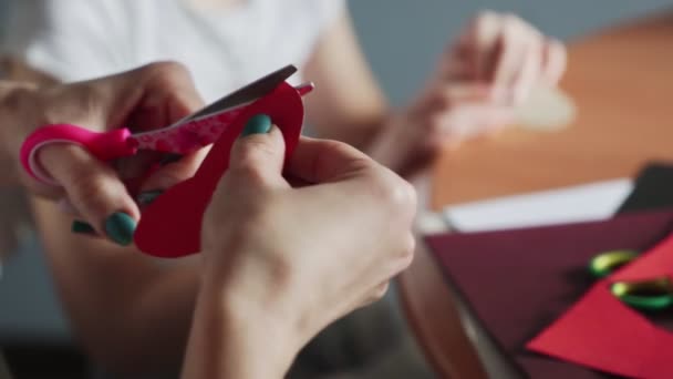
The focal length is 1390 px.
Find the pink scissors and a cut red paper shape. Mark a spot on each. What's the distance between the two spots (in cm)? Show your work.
Pink scissors: pixel (156, 139), depth ≈ 67.6 cm
Cut red paper shape: pixel (196, 193), depth ≈ 63.1 cm
Gap in the image plane ≈ 3.5 cm
Depth gap = 67.6 - 63.1 = 4.5 cm
Total distance = √(gap in the image plane² + depth gap²) = √(3.5² + 4.5²) = 5.7 cm
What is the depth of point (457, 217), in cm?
85.3
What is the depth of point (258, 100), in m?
0.626
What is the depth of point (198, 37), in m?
1.008
